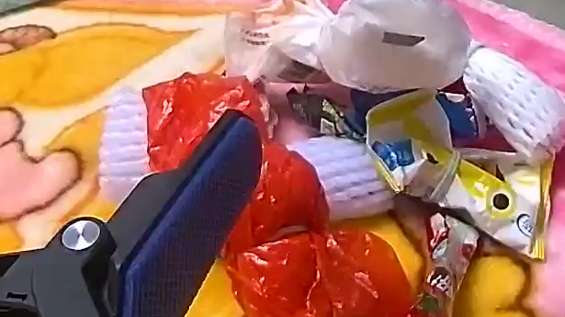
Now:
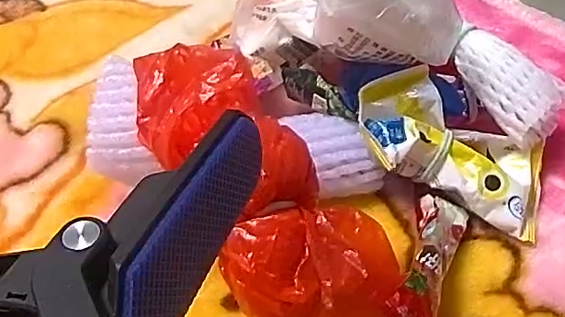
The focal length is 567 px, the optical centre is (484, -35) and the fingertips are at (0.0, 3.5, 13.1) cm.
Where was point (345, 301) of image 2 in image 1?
out of view
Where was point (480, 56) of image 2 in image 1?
[488, 73]
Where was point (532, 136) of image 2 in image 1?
[541, 151]
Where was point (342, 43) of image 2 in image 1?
[349, 69]
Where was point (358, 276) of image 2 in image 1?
[369, 297]
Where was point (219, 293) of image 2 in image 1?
[233, 315]
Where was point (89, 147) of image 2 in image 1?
[102, 175]
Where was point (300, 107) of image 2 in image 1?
[308, 132]
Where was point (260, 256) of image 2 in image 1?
[272, 281]
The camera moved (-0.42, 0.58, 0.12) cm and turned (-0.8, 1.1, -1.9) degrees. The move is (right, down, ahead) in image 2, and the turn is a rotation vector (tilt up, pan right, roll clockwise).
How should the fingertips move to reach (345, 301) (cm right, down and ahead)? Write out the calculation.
Match in image 1: out of view, so can't triangulate
Depth: about 18.1 cm
Right of the camera: about -5.2 cm
Down from the camera: about 12.6 cm
From the fingertips = (right, down, depth) - fingertips = (-5.2, 12.6, 18.1) - (0.0, 3.5, 13.1) = (-5.2, 9.1, 5.0) cm
Between the fingers? no
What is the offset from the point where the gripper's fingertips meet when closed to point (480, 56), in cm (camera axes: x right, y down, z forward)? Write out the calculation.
Match in image 1: (488, 73)
Lens distortion: small
Corrected for the turn = (488, 73) rotated by (0.8, -1.1, 1.9) degrees = (474, 65)
Shift in y = 65 - 56 = 9 px, too small to triangulate
Depth: about 31.9 cm
Right of the camera = (x - centre x) * depth / focal length = (480 - 484) * 31.9 / 567 = -0.2 cm
Down from the camera = (y - centre y) * depth / focal length = (56 - (-35)) * 31.9 / 567 = 5.1 cm
From the fingertips = (right, down, depth) - fingertips = (-0.2, 5.1, 31.9) - (0.0, 3.5, 13.1) = (-0.2, 1.6, 18.8) cm
Between the fingers? no
